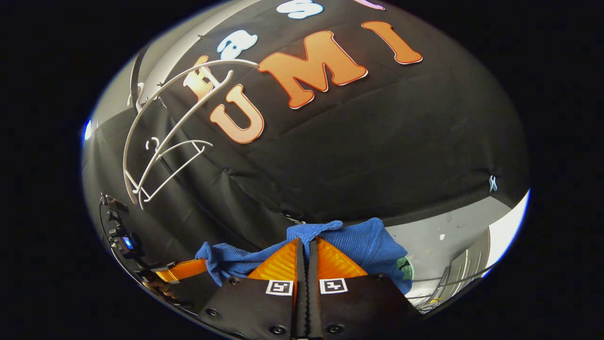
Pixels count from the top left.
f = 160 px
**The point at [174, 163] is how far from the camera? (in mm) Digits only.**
713

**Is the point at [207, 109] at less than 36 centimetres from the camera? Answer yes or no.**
No

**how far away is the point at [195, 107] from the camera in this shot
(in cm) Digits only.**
13.3

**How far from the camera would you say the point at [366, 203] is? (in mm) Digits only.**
900

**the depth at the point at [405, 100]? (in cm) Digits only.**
46.1

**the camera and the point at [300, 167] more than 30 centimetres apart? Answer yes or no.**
Yes

